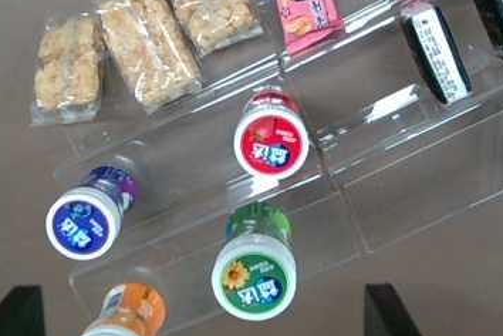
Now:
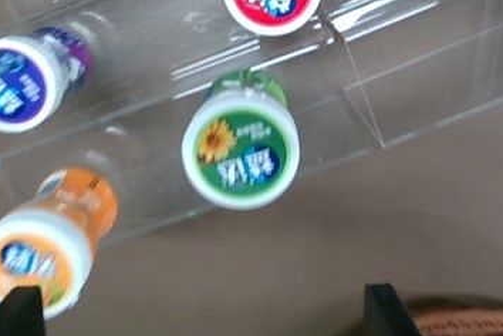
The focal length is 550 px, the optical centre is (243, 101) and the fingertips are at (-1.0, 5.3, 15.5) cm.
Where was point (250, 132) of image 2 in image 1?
[259, 268]
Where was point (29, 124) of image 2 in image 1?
[96, 254]
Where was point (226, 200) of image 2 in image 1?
[246, 314]
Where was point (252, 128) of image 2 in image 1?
[260, 265]
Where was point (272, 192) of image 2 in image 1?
[279, 307]
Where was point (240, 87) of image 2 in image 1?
[251, 231]
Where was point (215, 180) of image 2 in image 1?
[236, 301]
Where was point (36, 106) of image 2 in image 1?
[101, 240]
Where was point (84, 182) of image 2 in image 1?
[139, 295]
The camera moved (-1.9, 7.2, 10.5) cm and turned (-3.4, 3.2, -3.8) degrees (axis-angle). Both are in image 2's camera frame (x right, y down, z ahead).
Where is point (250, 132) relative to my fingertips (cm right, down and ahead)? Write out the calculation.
In image 1: (259, 268)
Lens distortion: small
Corrected for the turn = (259, 268) rotated by (3.4, -3.2, 3.8) degrees = (218, 233)
Parallax in y = 233 - 132 = 101 px
Pixels from centre = 233 - 101 = 132 px
Depth = (focal length * move down - pixels from centre * move ahead) / parallax = (550 * 7.2 - 132 * 10.5) / 101 = (3960 - 1386) / 101 = 2574 / 101 = 25.5 cm
Right of the camera = (x - centre x) * depth / focal length = (250 - 243) * 25.5 / 550 = 0.3 cm
Down from the camera = (y - centre y) * depth / focal length = (132 - 101) * 25.5 / 550 = 1.4 cm
Offset = (right, down, depth) - fingertips = (0.3, 1.4, 25.5) - (-1.0, 5.3, 15.5) = (1.3, -3.9, 10.0) cm
Between the fingers? no
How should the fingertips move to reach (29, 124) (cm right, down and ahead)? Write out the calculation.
In image 1: (96, 254)
Lens distortion: small
Corrected for the turn = (96, 254) rotated by (3.4, -3.2, 3.8) degrees = (56, 211)
Parallax in y = 211 - 124 = 87 px
Pixels from centre = 211 - 101 = 110 px
Depth = (focal length * move down - pixels from centre * move ahead) / parallax = (550 * 7.2 - 110 * 10.5) / 87 = (3960 - 1155) / 87 = 2805 / 87 = 32.2 cm
Right of the camera = (x - centre x) * depth / focal length = (29 - 243) * 32.2 / 550 = -12.5 cm
Down from the camera = (y - centre y) * depth / focal length = (124 - 101) * 32.2 / 550 = 1.3 cm
Offset = (right, down, depth) - fingertips = (-12.5, 1.3, 32.2) - (-1.0, 5.3, 15.5) = (-11.5, -4.0, 16.7) cm
Between the fingers? no
